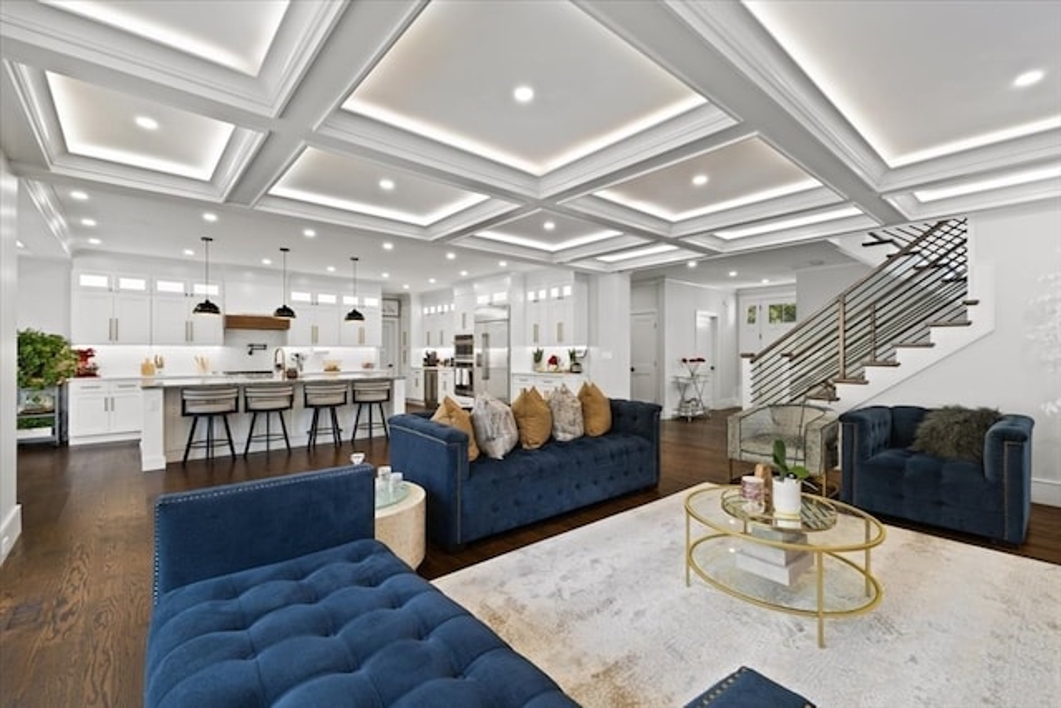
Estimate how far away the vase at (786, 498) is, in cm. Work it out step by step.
Endpoints: (786, 477), (786, 519)
True span: about 21.0 cm
Span in the image = 519 - 477 = 42 px
Focal length: about 470 px
Distance from the camera = focal length * true span / span in the image = 470 * 21.0 / 42 = 235.0 cm
